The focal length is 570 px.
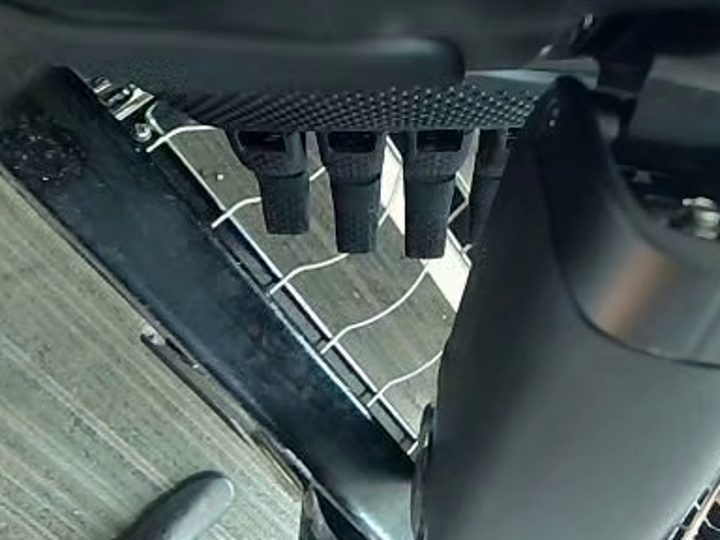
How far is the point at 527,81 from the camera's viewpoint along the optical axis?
0.08 metres

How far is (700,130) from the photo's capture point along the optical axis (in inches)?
2.08

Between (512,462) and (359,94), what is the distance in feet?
0.20

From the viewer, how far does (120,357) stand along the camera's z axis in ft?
2.25

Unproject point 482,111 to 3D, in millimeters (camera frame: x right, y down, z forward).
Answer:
(21, -27, 94)

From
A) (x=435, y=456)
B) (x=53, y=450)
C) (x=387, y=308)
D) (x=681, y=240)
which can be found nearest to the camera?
(x=681, y=240)

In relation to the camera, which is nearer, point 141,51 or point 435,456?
point 141,51

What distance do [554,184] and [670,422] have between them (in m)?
0.03

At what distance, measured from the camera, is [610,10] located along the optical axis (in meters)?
0.05

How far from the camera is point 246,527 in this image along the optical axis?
0.78 meters

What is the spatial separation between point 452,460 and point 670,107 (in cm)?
5.4

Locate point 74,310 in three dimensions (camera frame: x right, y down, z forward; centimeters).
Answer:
(-31.9, 4.3, 65.8)

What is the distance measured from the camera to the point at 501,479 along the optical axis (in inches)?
2.99

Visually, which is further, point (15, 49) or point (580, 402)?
point (15, 49)

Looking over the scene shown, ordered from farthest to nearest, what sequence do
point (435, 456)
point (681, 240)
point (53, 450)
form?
point (53, 450)
point (435, 456)
point (681, 240)

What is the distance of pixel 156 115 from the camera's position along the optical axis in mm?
142

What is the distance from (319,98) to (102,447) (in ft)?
2.32

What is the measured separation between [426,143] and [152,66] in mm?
84

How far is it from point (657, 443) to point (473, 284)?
0.090 feet

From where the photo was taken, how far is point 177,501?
0.72 m

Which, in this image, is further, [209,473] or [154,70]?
[209,473]

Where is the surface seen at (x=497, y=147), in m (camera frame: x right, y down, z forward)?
(0.030, -0.027, 0.121)

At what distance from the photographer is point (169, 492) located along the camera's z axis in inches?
28.72
